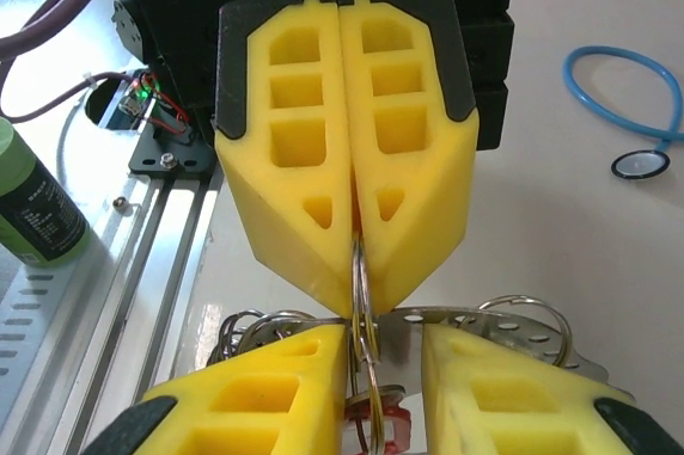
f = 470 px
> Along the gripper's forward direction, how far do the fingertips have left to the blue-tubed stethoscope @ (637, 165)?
Close to 30.4 centimeters.
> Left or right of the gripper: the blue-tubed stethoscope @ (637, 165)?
Right for the blue-tubed stethoscope @ (637, 165).
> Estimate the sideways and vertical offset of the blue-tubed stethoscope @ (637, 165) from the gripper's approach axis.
Shift 22.2 centimeters to the right and 10.0 centimeters down.
